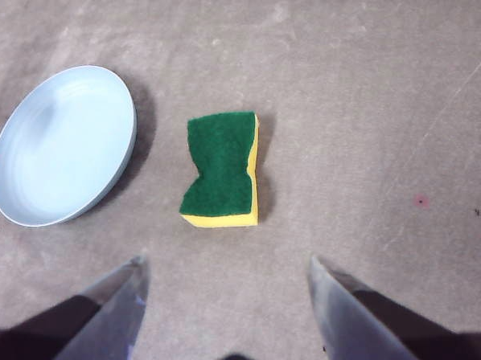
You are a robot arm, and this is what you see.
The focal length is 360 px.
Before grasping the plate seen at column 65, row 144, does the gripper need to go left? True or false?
true

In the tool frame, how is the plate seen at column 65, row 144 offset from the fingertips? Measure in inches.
7.6 inches to the left, 1.2 inches down and 12.1 inches forward

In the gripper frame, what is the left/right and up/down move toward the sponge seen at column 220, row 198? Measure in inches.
0.3 inches to the left and 1.7 inches down

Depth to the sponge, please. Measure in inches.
11.9 inches

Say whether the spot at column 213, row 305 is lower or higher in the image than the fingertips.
lower

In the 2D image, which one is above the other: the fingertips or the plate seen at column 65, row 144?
the plate seen at column 65, row 144

